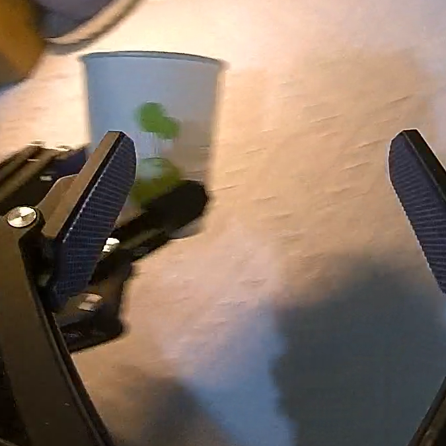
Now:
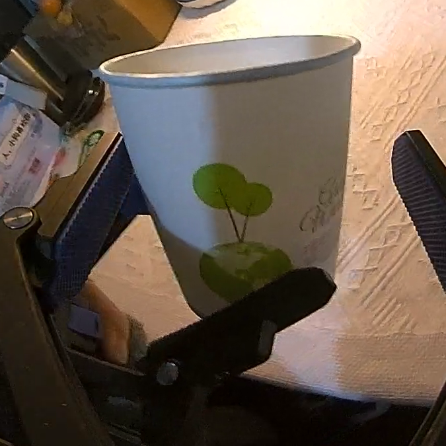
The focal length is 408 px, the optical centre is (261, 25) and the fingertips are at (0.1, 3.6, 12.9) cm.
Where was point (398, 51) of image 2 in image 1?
[236, 125]
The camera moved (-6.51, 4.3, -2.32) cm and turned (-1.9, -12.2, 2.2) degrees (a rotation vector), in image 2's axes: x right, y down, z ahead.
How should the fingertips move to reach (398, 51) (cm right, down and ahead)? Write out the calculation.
Same point in image 1: (236, 125)
Lens distortion: too large to triangulate
Depth by eye ~ 32.3 cm
Right of the camera ~ 11.2 cm
Down from the camera ~ 2.2 cm
Offset = (right, down, depth) - fingertips = (11.2, 2.2, 32.3) - (0.1, 3.6, 12.9) = (11.1, -1.4, 19.4) cm
If I closed now, would that point be between the fingertips? no
